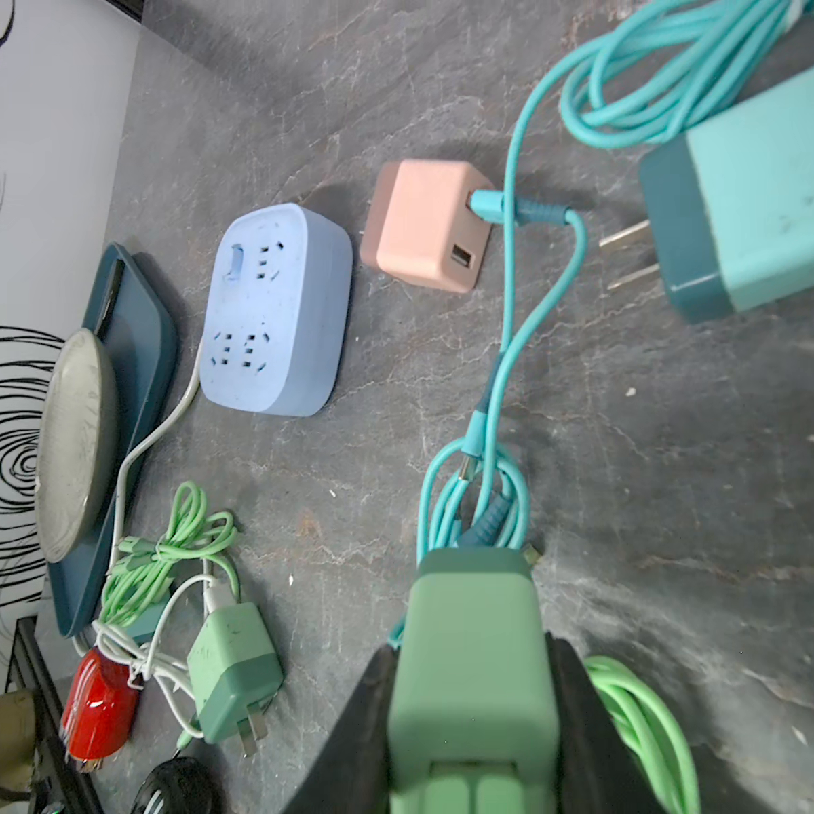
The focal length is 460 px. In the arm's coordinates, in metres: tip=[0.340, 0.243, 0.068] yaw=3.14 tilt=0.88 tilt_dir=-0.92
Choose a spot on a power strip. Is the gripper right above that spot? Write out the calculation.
Power strip: at (283, 261)
Going straight down, the gripper lands at: (587, 612)
Gap right in the picture ≈ -0.129 m
Gap up in the picture ≈ 0.135 m
Picture right, in the arm's axes = (cos(yaw), sin(yaw)) = (cos(3.14), sin(3.14)) = (-1.000, 0.002)
Picture up, in the arm's axes = (-sin(yaw), cos(yaw)) = (-0.002, -1.000)
Move = gap right × picture right + gap up × picture up = -0.129 × (-1.000, 0.002) + 0.135 × (-0.002, -1.000) = (0.129, -0.135) m
Goal = tip + move = (0.340, 0.243) + (0.129, -0.135) = (0.469, 0.108) m
Length of the move = √(0.129² + (-0.135)²) = 0.187 m
Lined up (within 0.02 m)? 0.187 ≥ 0.02, so no
